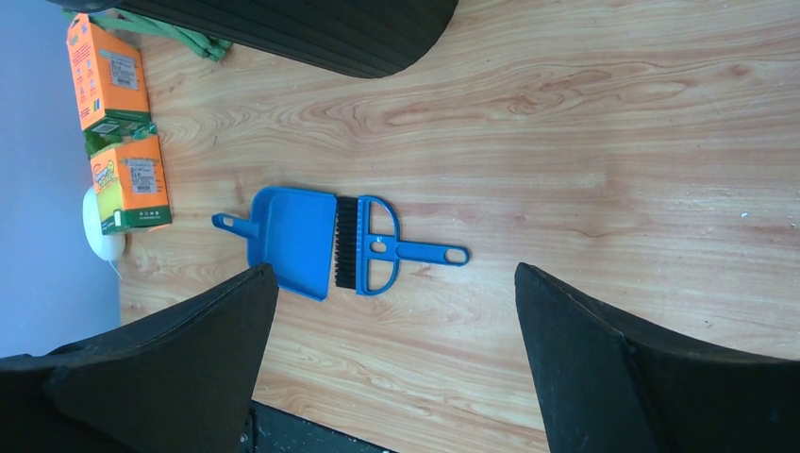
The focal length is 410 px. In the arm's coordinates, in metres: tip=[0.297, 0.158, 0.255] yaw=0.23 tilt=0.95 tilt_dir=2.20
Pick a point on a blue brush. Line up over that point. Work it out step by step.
Blue brush: pixel (357, 240)
Where the gripper would land: (524, 236)
Offset right in the picture ~ -0.176 m
Offset up in the picture ~ -0.006 m
Picture right, in the arm's axes = (cos(yaw), sin(yaw)) = (cos(0.23), sin(0.23)) = (0.974, 0.228)
Picture up, in the arm's axes = (-sin(yaw), cos(yaw)) = (-0.228, 0.974)
Move = offset right * picture right + offset up * picture up = -0.176 * (0.974, 0.228) + (-0.006) * (-0.228, 0.974) = (-0.170, -0.046) m
Target = tip + move = (0.297, 0.158) + (-0.170, -0.046) = (0.127, 0.112) m
Distance to move = sqrt((-0.170)**2 + (-0.046)**2) = 0.176 m
Lined up before moving (within 0.02 m)? 0.176 >= 0.02, so no
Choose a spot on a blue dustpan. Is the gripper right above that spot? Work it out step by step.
Blue dustpan: pixel (287, 230)
Where the gripper would land: (524, 236)
Offset right in the picture ~ -0.285 m
Offset up in the picture ~ 0.002 m
Picture right, in the arm's axes = (cos(yaw), sin(yaw)) = (cos(0.23), sin(0.23)) = (0.974, 0.228)
Picture up, in the arm's axes = (-sin(yaw), cos(yaw)) = (-0.228, 0.974)
Move = offset right * picture right + offset up * picture up = -0.285 * (0.974, 0.228) + 0.002 * (-0.228, 0.974) = (-0.278, -0.063) m
Target = tip + move = (0.297, 0.158) + (-0.278, -0.063) = (0.019, 0.095) m
Distance to move = sqrt((-0.278)**2 + (-0.063)**2) = 0.285 m
Lined up (within 0.02 m)? 0.285 >= 0.02, so no
